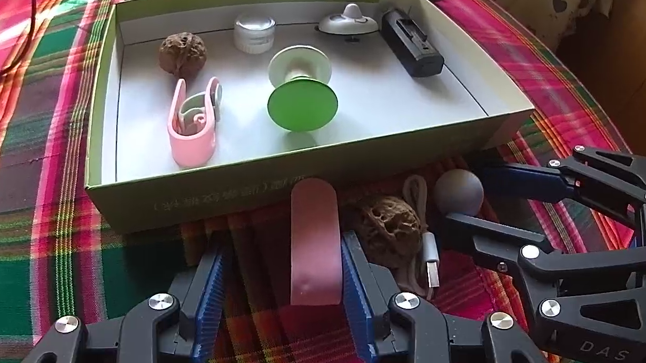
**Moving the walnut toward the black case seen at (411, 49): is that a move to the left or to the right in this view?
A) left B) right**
B

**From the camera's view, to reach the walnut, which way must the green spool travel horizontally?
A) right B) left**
B

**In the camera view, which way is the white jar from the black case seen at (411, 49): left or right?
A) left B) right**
A

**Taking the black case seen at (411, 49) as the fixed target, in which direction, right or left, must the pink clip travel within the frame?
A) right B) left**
A

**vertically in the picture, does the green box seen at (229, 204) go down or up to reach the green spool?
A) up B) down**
A

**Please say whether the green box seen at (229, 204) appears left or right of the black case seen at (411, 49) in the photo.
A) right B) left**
B

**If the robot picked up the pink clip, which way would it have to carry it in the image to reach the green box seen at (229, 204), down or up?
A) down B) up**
A

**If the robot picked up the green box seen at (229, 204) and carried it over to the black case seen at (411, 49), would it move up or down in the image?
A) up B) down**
A

